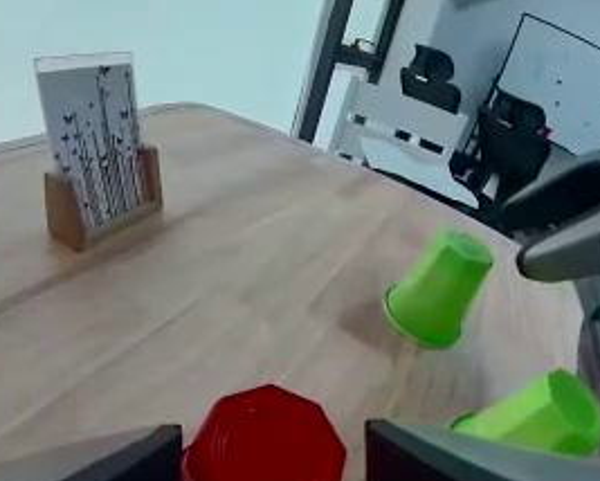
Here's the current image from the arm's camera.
**Which is closer: pixel (522, 66), pixel (7, 39)?**
pixel (7, 39)

**Which has the larger depth value, pixel (475, 457) or pixel (347, 412)?**
pixel (347, 412)

**For pixel (484, 109) and pixel (344, 396), whose distance to the camera is larger?**
pixel (484, 109)

